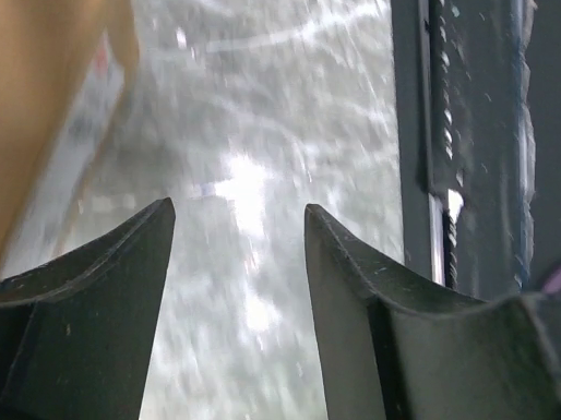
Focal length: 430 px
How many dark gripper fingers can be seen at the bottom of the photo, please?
Two fingers
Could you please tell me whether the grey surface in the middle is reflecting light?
Yes, the grey surface shows bright reflections.
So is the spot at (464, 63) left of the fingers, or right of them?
Pretty sure it's right.
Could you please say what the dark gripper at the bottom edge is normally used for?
Grasping and holding objects
